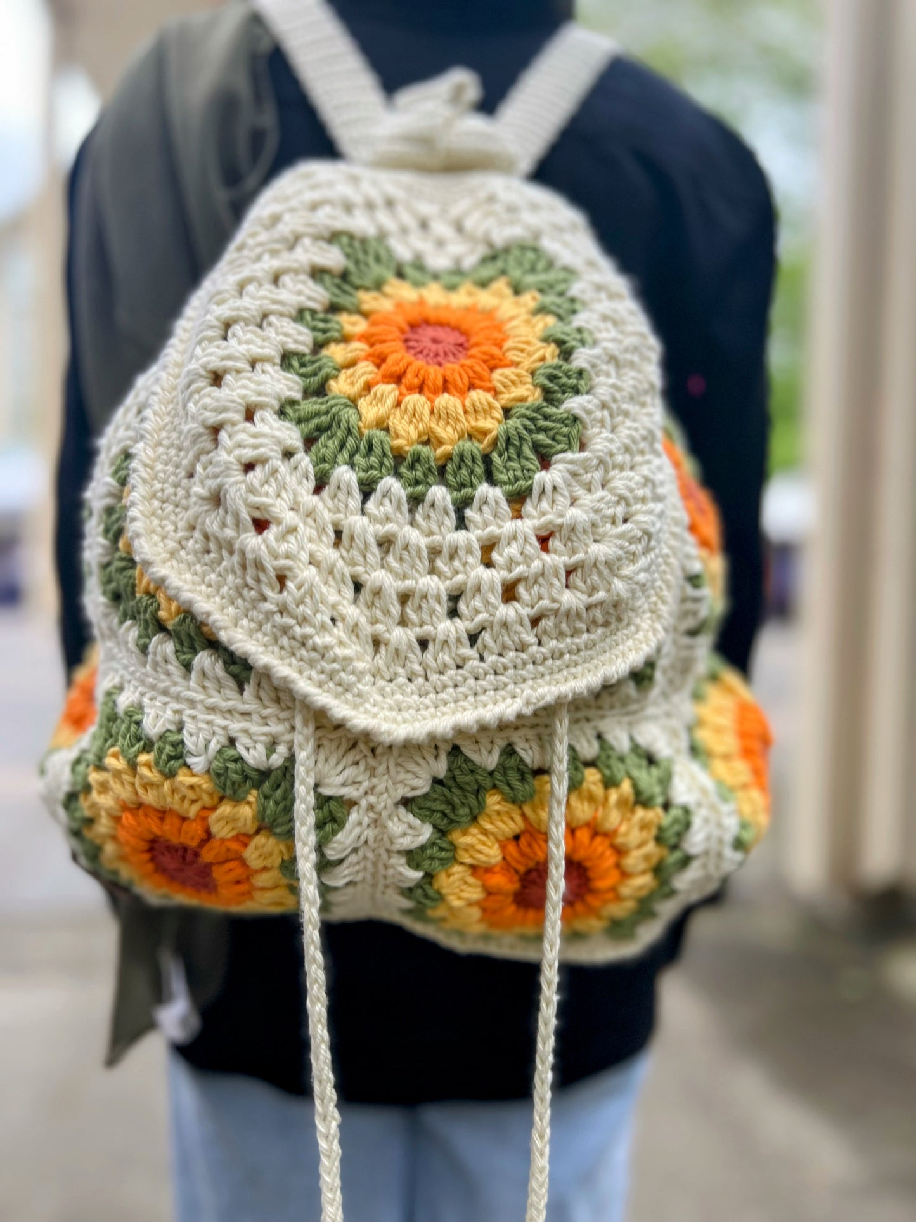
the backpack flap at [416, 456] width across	27.3 cm
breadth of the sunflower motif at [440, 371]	14.9 cm
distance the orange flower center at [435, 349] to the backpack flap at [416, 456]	6.4 cm
